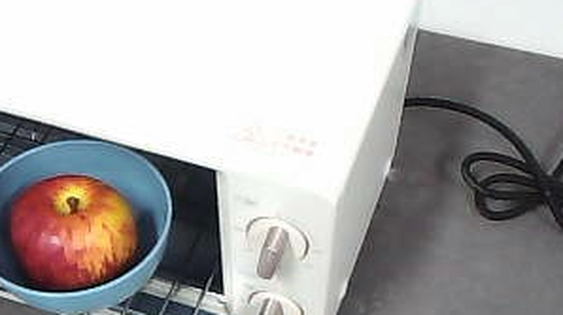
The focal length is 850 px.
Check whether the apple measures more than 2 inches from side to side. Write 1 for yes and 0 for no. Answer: 1
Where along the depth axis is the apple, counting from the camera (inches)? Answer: About 19.5 inches.
